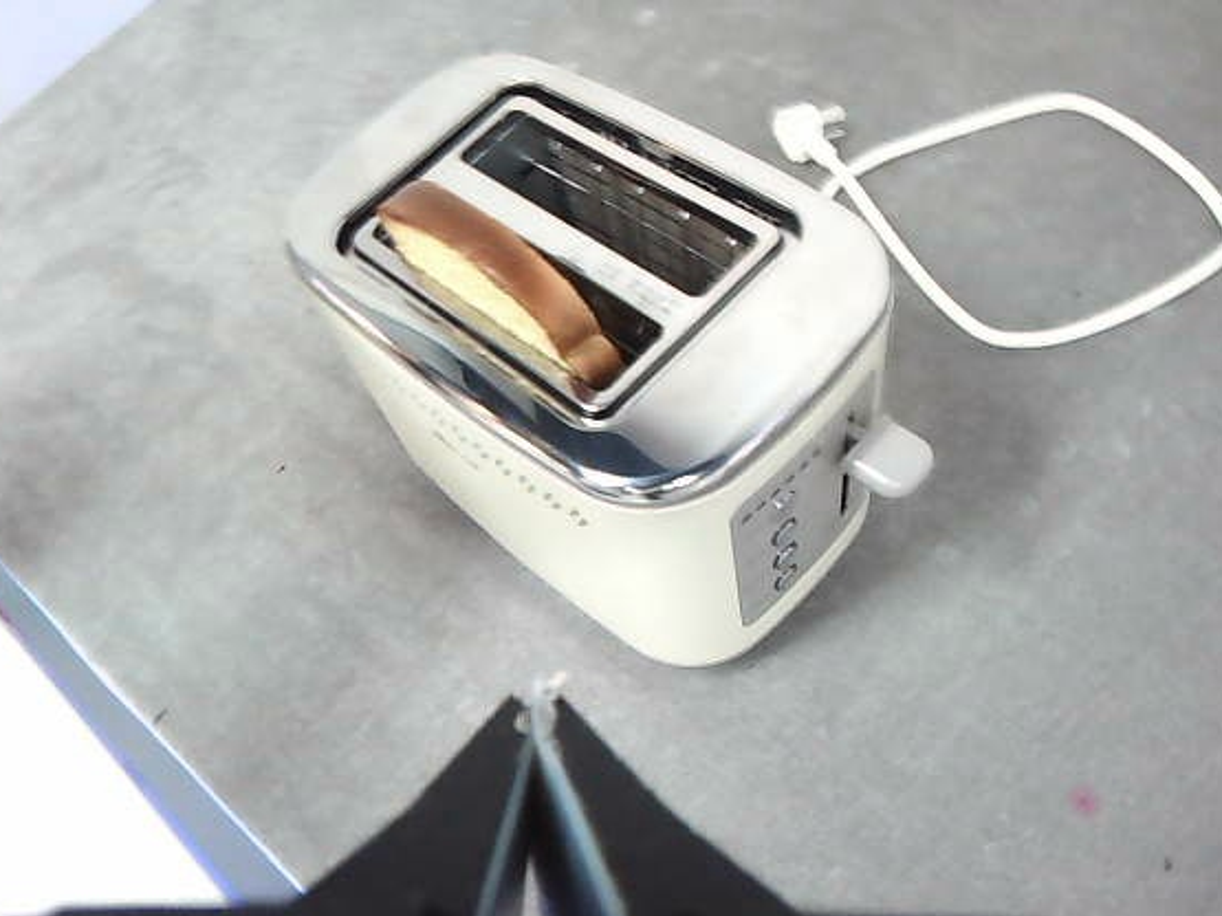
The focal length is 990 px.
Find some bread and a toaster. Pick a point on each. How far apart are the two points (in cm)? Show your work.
Bread: pixel (445, 236), depth ≈ 34.6 cm
Toaster: pixel (685, 496), depth ≈ 33.7 cm
Offset in the image plane ≈ 12.3 cm
Depth offset = 34.6 − 33.7 = 0.9 cm
Straight-line distance = √(offset in the image plane² + depth offset²) = √(12.3² + 0.9²) = 12.3 cm
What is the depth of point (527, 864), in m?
0.118
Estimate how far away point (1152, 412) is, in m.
0.501
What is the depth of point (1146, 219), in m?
0.555
